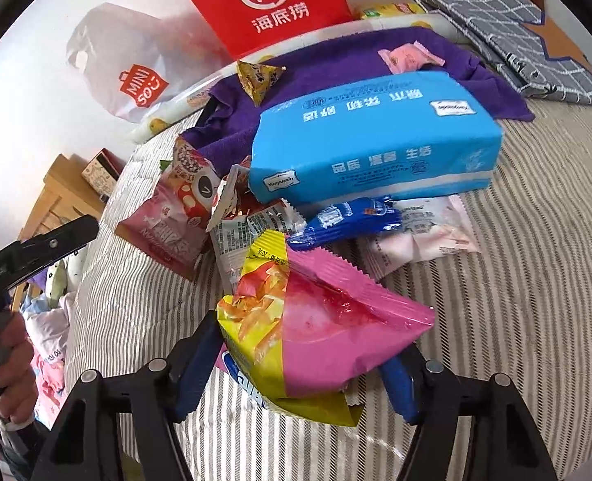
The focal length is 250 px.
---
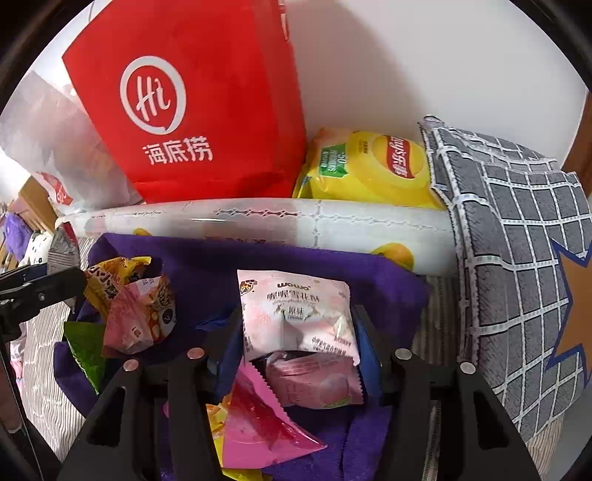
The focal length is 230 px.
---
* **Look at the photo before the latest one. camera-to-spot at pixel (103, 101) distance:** 36.1 centimeters.
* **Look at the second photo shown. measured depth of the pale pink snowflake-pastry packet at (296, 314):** 9.6 centimeters.
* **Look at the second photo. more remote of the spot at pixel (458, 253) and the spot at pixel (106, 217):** The spot at pixel (106, 217).
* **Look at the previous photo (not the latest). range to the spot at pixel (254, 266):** 12.3 centimeters.
